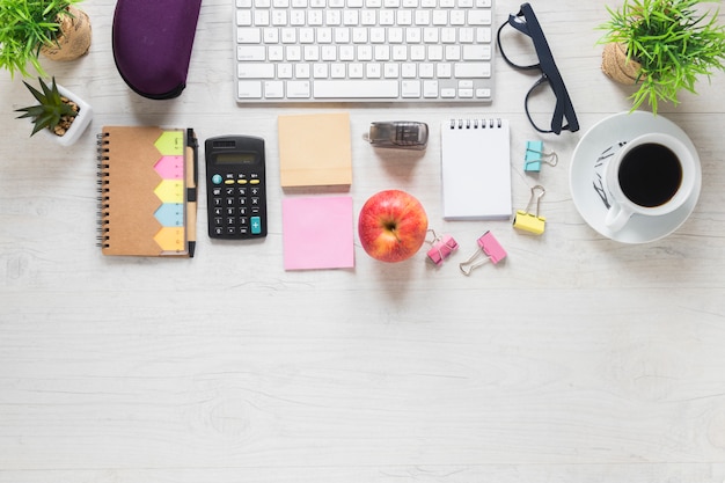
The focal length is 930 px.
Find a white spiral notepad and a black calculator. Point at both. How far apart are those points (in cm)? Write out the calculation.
White spiral notepad: pixel (476, 169), depth ≈ 101.5 cm
Black calculator: pixel (235, 188), depth ≈ 100.8 cm
Gap in the image plane ≈ 26.2 cm
Depth gap = 101.5 - 100.8 = 0.7 cm
Distance = √(gap in the image plane² + depth gap²) = √(26.2² + 0.7²) = 26.2 cm
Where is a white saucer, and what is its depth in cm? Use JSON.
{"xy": [609, 144], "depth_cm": 100.5}
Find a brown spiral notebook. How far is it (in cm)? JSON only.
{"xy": [147, 191], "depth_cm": 101.0}
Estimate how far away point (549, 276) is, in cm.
102.2
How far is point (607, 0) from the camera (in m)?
1.019
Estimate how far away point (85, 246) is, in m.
1.020
